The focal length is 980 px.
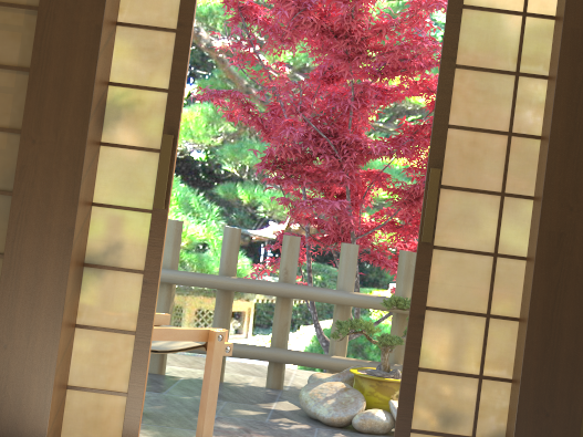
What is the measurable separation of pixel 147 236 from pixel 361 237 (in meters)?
3.23

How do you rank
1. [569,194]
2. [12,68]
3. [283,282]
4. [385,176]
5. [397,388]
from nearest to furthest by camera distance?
[569,194]
[12,68]
[397,388]
[283,282]
[385,176]

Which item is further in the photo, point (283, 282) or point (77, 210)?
point (283, 282)

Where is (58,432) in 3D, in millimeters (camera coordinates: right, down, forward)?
(-931, 854, 4030)

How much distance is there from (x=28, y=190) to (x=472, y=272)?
1792 millimetres

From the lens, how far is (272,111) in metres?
8.01

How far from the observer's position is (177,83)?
13.3 feet

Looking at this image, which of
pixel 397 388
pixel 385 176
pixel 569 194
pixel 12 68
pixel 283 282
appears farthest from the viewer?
pixel 385 176

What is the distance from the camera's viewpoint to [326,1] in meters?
6.42

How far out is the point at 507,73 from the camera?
3964mm

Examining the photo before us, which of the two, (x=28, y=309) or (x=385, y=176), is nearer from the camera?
(x=28, y=309)

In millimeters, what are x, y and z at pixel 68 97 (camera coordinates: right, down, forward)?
(-869, -472, 3892)

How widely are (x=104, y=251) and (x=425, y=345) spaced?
1.36m

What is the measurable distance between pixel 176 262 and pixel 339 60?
175 centimetres

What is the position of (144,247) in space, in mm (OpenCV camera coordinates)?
(-598, 116, 4068)

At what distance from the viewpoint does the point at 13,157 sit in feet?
13.1

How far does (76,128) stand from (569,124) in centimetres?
192

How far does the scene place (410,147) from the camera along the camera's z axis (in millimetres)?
6972

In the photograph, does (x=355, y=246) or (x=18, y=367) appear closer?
(x=18, y=367)

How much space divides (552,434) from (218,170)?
6.73 m

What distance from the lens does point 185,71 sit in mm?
4053

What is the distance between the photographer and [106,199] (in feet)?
13.4

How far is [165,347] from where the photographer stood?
4848 mm
